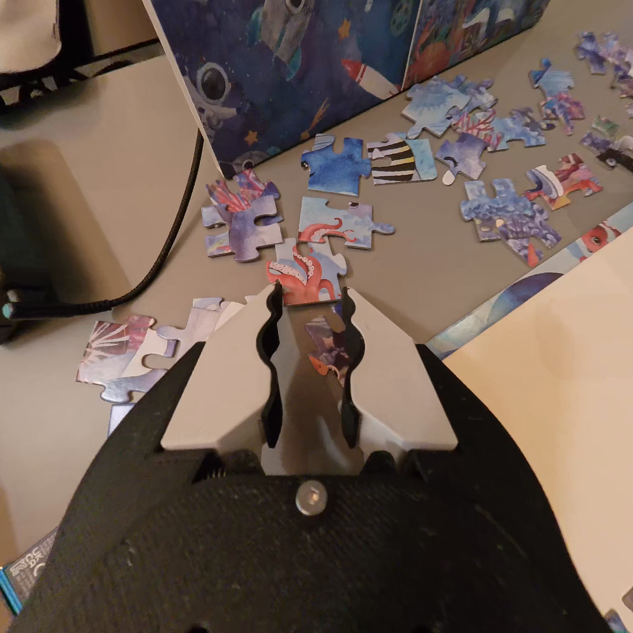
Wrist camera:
The surface at (160,270) sits 160 millimeters from the camera.
Taking depth into account, the surface at (142,252) and the surface at (575,403) are 272 millimeters apart.
The depth at the surface at (431,234) is 177 millimeters.
In camera coordinates, the surface at (575,403) has a depth of 155 millimeters.
The distance of the surface at (28,608) from the surface at (431,234) is about 207 millimeters.
The Euclidean distance from the surface at (568,424) to the surface at (160,270) measures 255 millimeters.
